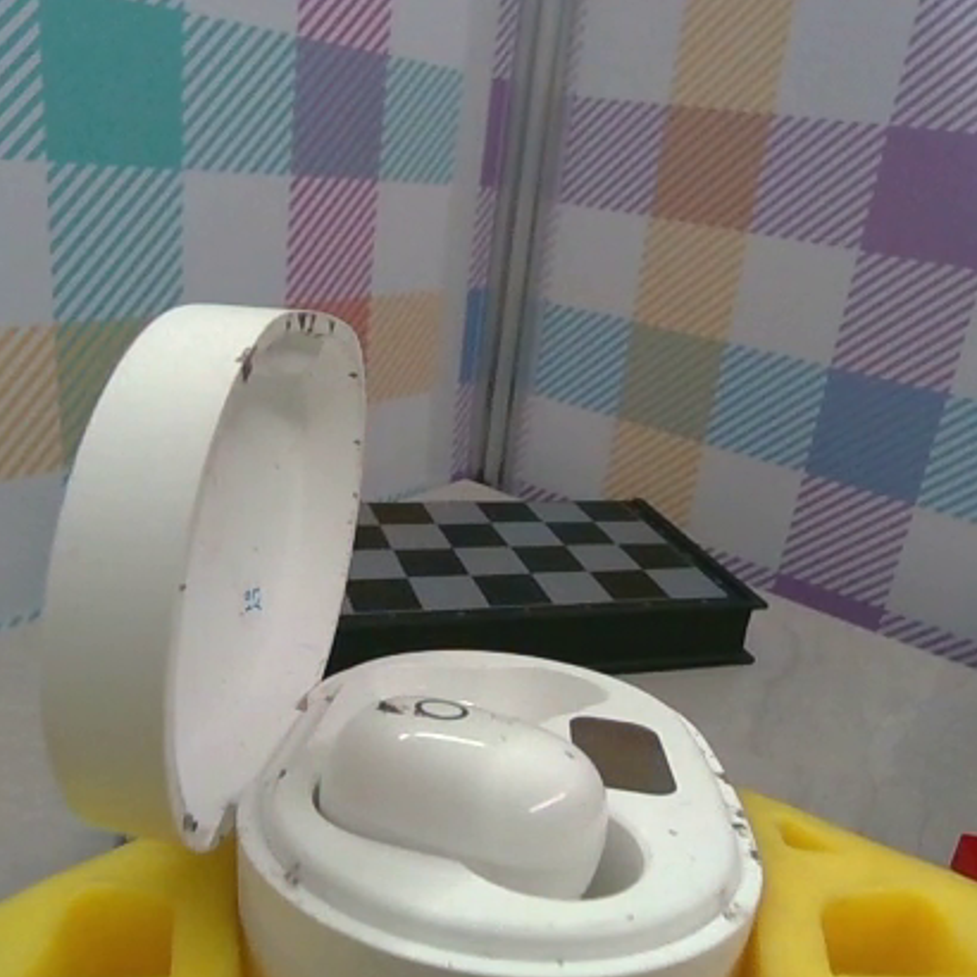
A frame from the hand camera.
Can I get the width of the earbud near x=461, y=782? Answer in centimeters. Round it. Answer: About 1 cm.
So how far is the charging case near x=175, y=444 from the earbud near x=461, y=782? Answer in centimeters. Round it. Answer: About 3 cm.
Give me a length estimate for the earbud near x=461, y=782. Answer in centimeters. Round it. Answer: Approximately 2 cm.
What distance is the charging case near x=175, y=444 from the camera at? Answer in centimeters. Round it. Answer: 6 cm from the camera.
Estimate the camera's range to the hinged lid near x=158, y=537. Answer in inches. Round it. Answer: 2 in or so.
